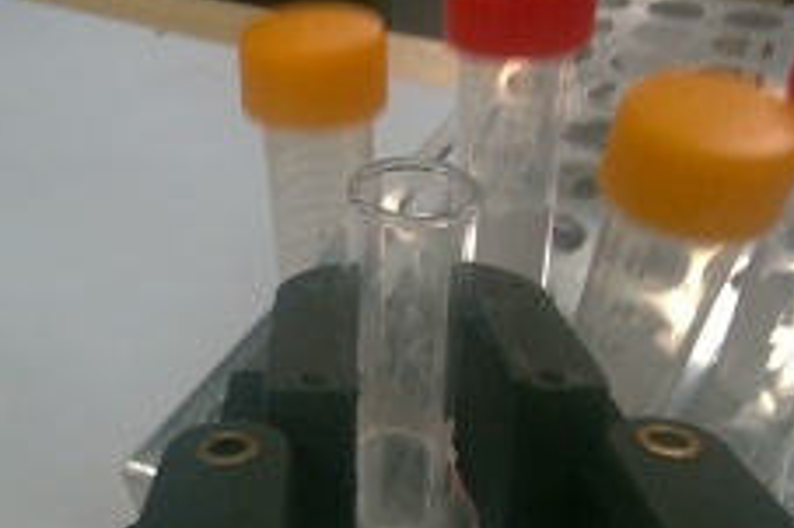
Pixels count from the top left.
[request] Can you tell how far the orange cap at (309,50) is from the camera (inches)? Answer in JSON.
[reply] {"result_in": 3.9}
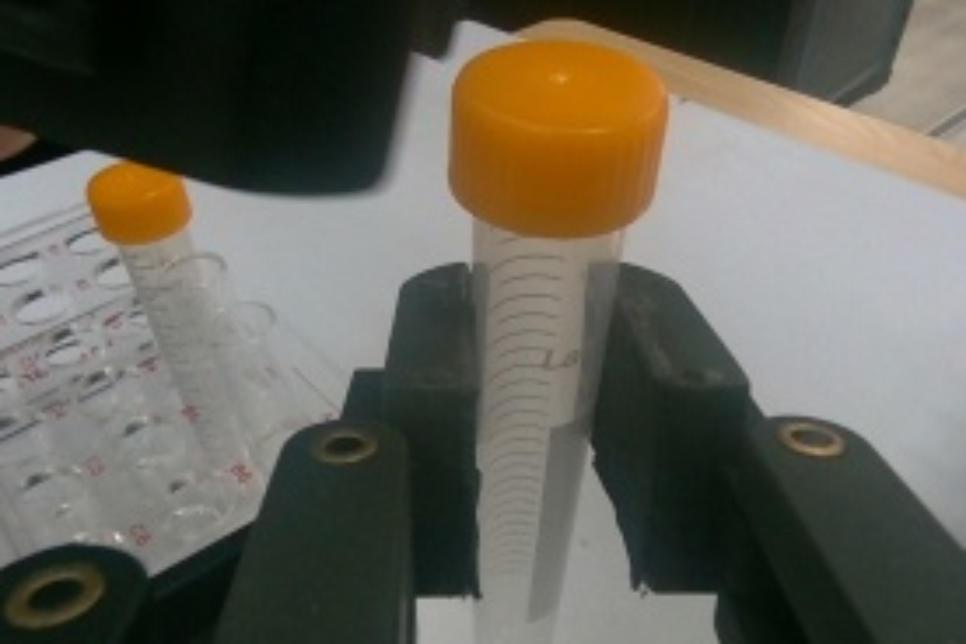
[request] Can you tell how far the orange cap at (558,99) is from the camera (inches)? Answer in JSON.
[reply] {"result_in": 2.6}
